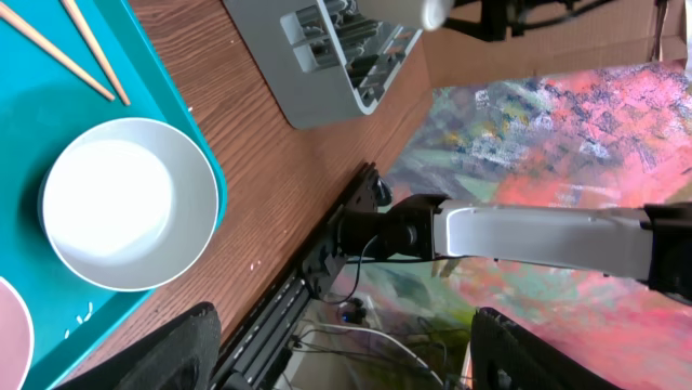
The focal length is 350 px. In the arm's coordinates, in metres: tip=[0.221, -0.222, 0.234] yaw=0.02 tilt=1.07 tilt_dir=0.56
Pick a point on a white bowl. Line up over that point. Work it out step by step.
White bowl: pixel (131, 200)
Where the gripper would land: (29, 246)
Offset right in the image ≈ 0.062 m
Offset up in the image ≈ 0.030 m
Image right, in the arm's axes = (cos(yaw), sin(yaw)) = (cos(0.02), sin(0.02)) = (1.000, 0.020)
Image up, in the arm's axes = (-sin(yaw), cos(yaw)) = (-0.020, 1.000)
Move = offset right × image right + offset up × image up = 0.062 × (1.000, 0.020) + 0.030 × (-0.020, 1.000) = (0.061, 0.031) m
Goal = tip + move = (0.221, -0.222) + (0.061, 0.031) = (0.282, -0.191) m
Distance to move = √(0.061² + 0.031²) = 0.068 m
Lined up to begin with (within 0.02 m)? 0.068 ≥ 0.02, so no
